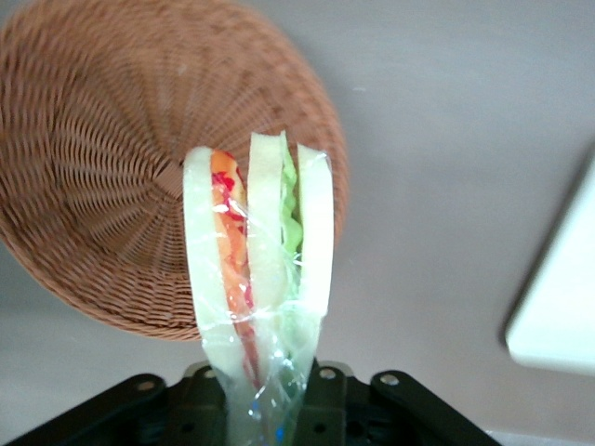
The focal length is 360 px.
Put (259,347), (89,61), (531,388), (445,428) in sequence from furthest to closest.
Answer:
(531,388)
(89,61)
(259,347)
(445,428)

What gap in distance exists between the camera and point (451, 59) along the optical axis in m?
0.297

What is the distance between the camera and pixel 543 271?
0.376 meters

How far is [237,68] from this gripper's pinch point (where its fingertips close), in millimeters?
219

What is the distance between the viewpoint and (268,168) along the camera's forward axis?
0.119 metres

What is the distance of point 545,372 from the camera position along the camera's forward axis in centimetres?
44.4

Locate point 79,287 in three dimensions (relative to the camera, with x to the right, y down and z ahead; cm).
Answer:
(-20.6, 5.6, 33.4)

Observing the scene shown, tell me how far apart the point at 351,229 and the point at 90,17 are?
0.269 meters

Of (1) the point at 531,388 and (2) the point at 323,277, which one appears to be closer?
(2) the point at 323,277

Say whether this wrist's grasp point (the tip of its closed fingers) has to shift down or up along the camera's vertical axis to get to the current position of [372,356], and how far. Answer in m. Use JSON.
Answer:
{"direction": "down", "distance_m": 0.100}

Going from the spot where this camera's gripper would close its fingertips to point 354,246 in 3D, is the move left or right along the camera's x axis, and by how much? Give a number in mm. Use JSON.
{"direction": "right", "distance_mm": 68}

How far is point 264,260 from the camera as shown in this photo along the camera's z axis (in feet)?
0.366

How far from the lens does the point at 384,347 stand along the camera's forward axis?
42.3cm

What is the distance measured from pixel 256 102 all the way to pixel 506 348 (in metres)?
0.397

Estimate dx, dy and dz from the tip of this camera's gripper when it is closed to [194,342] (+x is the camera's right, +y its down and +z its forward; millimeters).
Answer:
(-109, 80, 251)

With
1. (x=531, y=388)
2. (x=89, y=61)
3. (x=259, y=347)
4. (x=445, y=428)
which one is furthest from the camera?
(x=531, y=388)

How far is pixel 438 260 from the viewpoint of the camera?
0.376 m

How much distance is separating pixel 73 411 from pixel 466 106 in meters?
0.337

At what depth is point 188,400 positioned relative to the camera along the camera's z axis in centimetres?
10.0

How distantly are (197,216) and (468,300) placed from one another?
36.8 cm

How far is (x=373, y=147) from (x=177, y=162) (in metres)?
0.176

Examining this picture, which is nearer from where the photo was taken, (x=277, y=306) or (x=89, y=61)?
(x=277, y=306)

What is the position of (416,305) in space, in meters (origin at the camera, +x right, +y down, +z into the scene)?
(0.129, 0.086, 0.399)

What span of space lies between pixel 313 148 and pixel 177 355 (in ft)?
0.979

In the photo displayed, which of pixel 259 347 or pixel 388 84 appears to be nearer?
pixel 259 347

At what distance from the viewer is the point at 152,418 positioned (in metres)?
0.104

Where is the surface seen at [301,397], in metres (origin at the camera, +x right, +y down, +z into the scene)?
(0.000, 0.048, 0.102)
